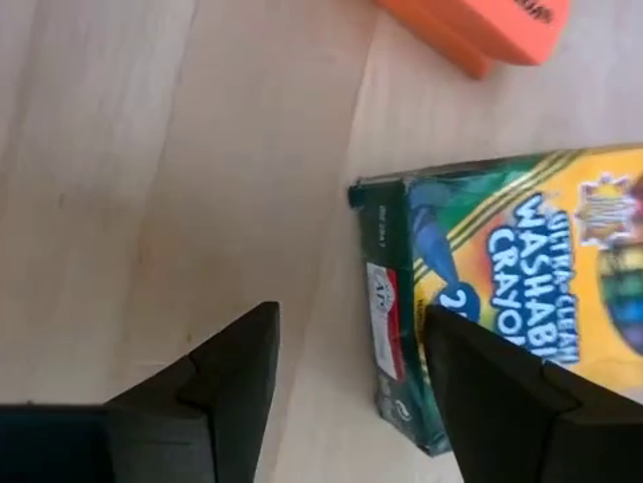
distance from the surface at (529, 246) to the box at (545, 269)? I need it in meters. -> 0.008 m.
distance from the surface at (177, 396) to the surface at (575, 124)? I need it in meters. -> 0.152 m.
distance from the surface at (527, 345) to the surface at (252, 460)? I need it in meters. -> 0.079 m.
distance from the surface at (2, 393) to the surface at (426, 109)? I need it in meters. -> 0.133 m.
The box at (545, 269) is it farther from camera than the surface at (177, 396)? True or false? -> True.
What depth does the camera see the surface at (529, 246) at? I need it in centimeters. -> 11.6 cm.
